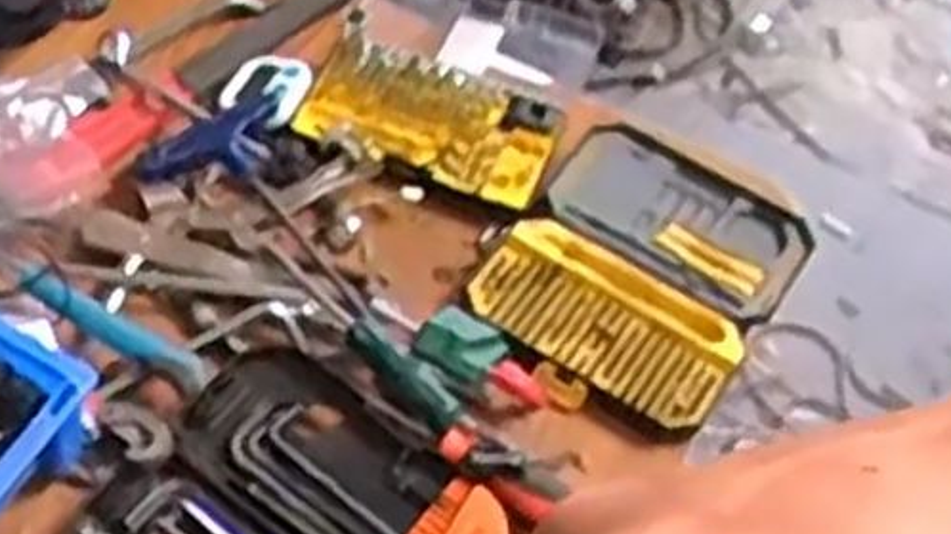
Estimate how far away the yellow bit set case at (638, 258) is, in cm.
109.7
